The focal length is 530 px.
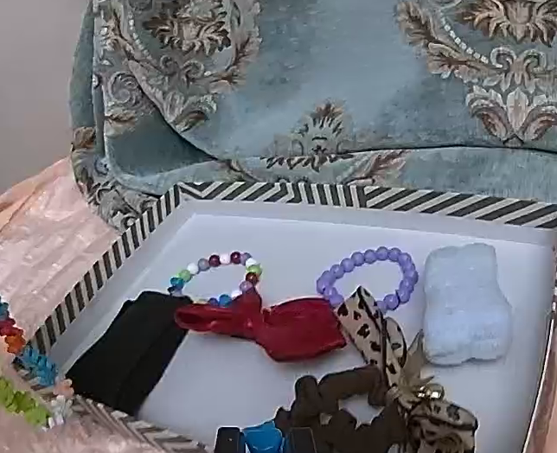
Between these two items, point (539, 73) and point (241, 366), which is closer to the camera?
point (241, 366)

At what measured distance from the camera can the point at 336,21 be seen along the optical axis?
17.53 inches

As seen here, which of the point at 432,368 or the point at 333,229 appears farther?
the point at 333,229

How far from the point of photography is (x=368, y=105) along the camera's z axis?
1.463 feet

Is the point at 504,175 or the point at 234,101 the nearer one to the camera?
the point at 504,175

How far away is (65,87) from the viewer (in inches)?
26.05

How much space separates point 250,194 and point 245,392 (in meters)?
0.190

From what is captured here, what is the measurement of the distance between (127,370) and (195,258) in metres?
0.141

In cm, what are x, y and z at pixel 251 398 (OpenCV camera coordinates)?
(-1.6, 10.1, 30.2)

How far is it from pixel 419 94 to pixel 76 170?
1.203 ft

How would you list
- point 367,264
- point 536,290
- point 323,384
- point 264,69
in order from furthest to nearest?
point 264,69
point 367,264
point 536,290
point 323,384

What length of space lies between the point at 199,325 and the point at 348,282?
106mm

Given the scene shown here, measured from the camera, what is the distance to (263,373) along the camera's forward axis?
1.042 ft

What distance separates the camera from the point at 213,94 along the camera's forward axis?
53.2 centimetres

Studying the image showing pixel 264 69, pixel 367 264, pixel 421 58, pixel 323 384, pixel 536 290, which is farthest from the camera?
pixel 264 69

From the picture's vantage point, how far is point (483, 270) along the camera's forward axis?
0.950ft

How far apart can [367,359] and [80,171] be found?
40.9 cm

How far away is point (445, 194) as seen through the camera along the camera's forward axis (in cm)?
36.1

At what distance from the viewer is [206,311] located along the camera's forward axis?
0.335m

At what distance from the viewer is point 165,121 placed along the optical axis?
0.550 metres

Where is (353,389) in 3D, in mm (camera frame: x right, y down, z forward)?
(39, 83, 264)

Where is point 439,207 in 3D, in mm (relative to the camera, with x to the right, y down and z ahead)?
(114, -16, 368)

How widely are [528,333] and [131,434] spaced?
9.59 inches
